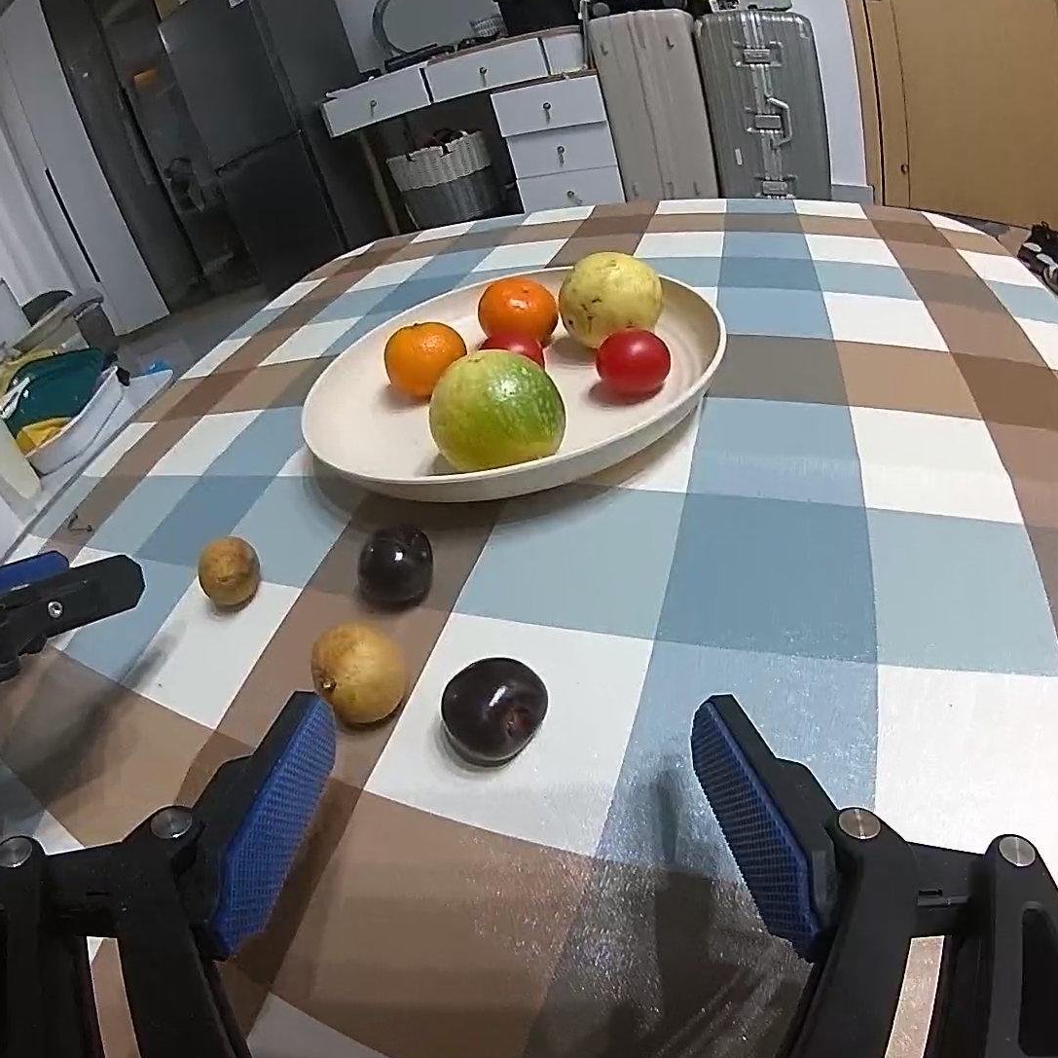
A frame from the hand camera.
From this photo, how wide is the dark plum at pixel x=492, y=703? [inches] 1.1 inches
Measure the straight-line distance from the dark plum at pixel x=492, y=703 to the small tan round fruit at pixel x=356, y=668. [inches] 1.6 inches
Of the cream plate and the small tan round fruit at pixel x=356, y=668, which lies nearer to the camera? the small tan round fruit
